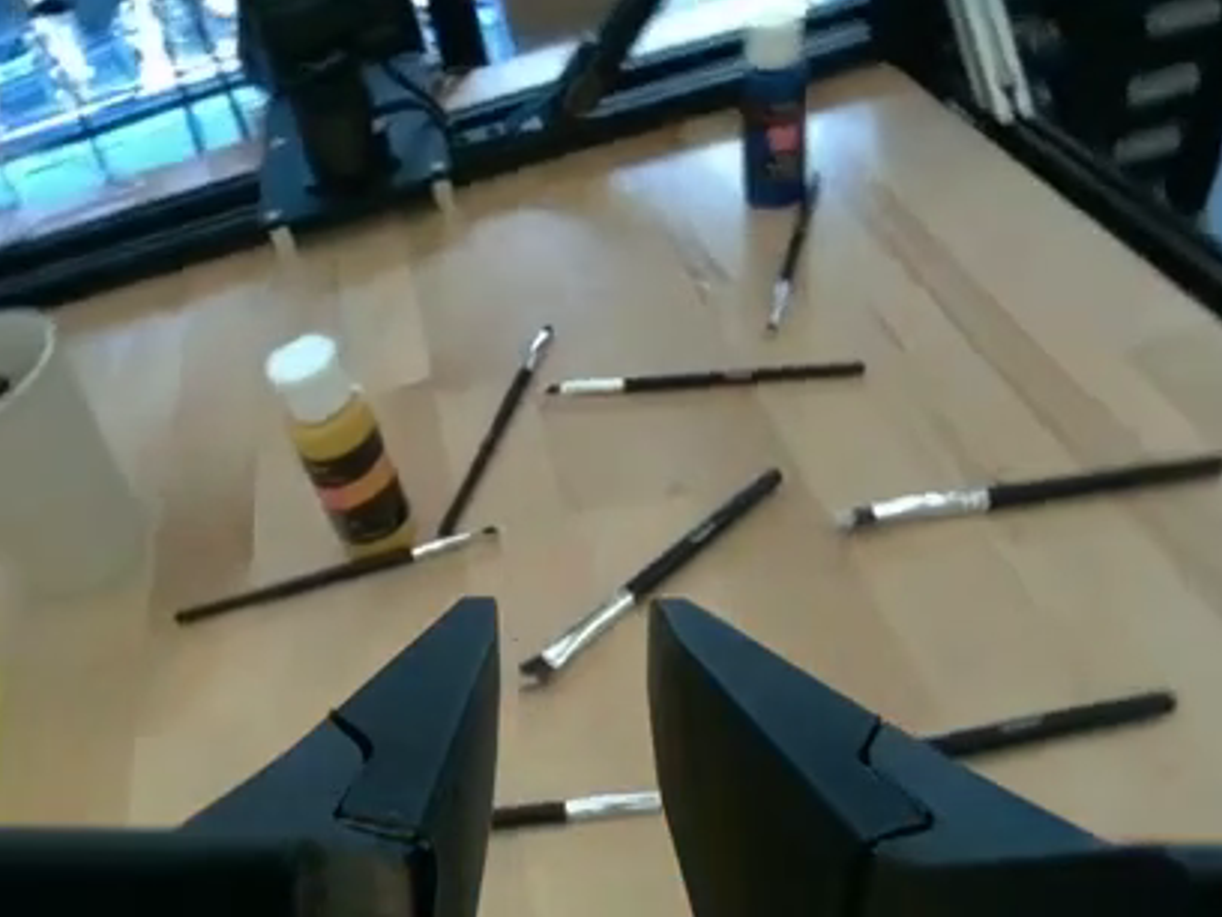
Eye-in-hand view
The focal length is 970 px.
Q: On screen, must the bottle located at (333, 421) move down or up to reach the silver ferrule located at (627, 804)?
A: Down.
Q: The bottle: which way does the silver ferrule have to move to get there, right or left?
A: Left.
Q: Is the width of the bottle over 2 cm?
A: Yes.
